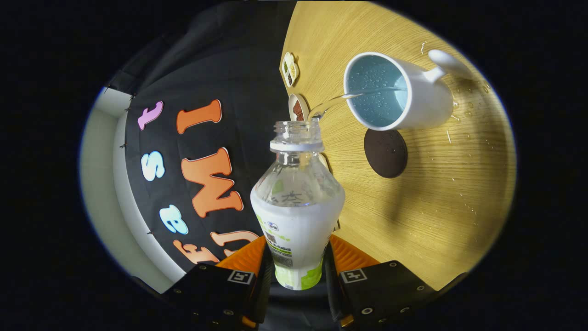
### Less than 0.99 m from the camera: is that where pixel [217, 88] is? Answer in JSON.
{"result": true}

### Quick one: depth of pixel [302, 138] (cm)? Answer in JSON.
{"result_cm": 8.3}

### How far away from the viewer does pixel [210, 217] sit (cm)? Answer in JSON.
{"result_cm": 63.1}

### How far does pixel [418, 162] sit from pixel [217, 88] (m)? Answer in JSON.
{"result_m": 0.892}

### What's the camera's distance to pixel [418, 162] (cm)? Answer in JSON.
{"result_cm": 15.3}

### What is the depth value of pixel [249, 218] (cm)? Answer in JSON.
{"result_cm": 66.8}

